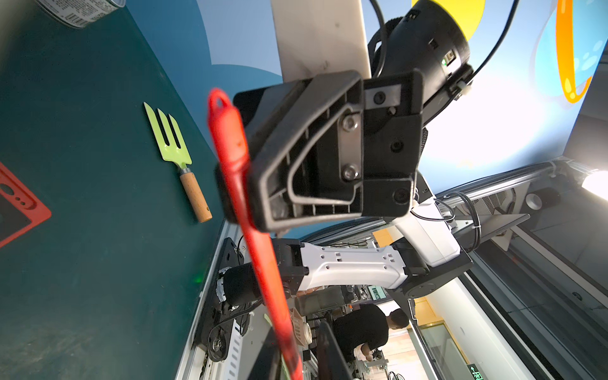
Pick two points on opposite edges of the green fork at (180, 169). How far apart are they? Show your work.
Physical span ≈ 18.4 cm
Edges: (157, 109), (201, 222)
Apparent span = √((201 - 157)² + (222 - 109)²) = 121 px
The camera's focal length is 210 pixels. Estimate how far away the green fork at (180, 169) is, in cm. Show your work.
Depth = focal length × physical span / apparent span = 210 × 18.4 / 121 = 31.9 cm
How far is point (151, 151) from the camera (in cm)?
30.2
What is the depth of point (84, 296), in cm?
18.0
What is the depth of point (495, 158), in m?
0.62
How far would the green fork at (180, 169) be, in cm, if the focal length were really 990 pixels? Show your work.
Depth = focal length × physical span / apparent span = 990 × 18.4 / 121 = 150.5 cm
